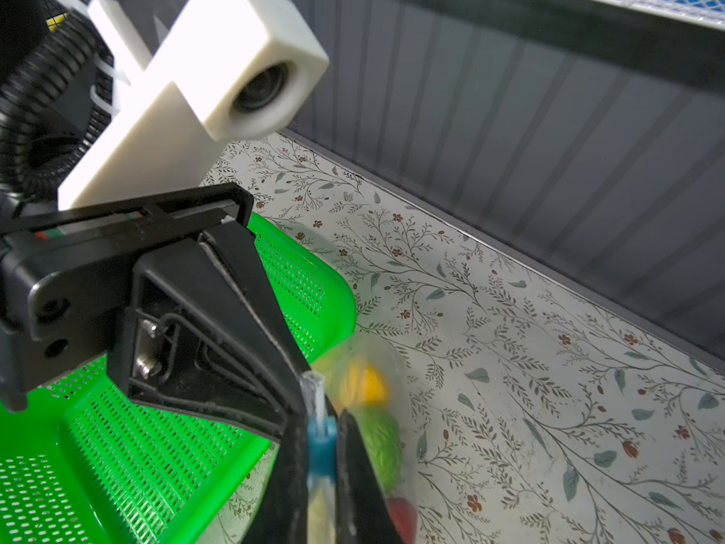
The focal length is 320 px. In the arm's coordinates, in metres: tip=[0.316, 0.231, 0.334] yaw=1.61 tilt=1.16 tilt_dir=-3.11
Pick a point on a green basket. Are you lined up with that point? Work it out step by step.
Green basket: at (97, 469)
Spot straight below the gripper: (316, 505)
Error right in the picture: about -0.244 m
Error up in the picture: about 0.032 m
Picture right, in the arm's axes = (cos(yaw), sin(yaw)) = (cos(1.61), sin(1.61)) = (-0.039, 0.999)
Picture up, in the arm's axes = (-sin(yaw), cos(yaw)) = (-0.999, -0.039)
Move = error right * picture right + error up * picture up = -0.244 * (-0.039, 0.999) + 0.032 * (-0.999, -0.039) = (-0.022, -0.245) m
Goal = tip + move = (0.316, 0.231) + (-0.022, -0.245) = (0.294, -0.014) m
Length of the move = sqrt((-0.022)^2 + (-0.245)^2) = 0.246 m
Lined up (within 0.02 m)? 0.246 >= 0.02, so no
